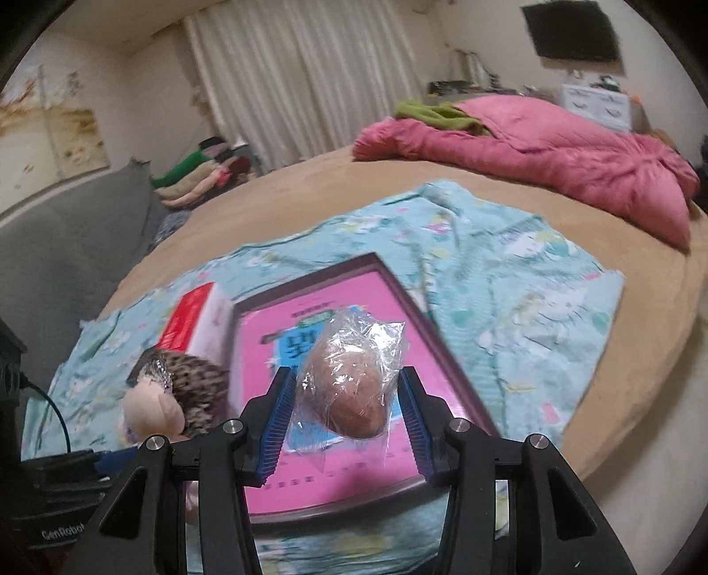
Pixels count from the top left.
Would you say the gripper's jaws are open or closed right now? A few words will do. Open, with jaws apart
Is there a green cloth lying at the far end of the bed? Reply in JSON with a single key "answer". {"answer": "yes"}
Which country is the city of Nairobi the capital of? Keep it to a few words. Kenya, in East Africa
So how far away from us is the point at (241, 129) in this picture, in mm? 2172
What is the distance between the pink quilt @ (531, 146) and the point at (470, 173), measured point to point, in mm? 206
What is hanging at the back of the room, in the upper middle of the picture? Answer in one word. Curtains
The pink quilt @ (531, 146) is how far from the camera, in mm? 468
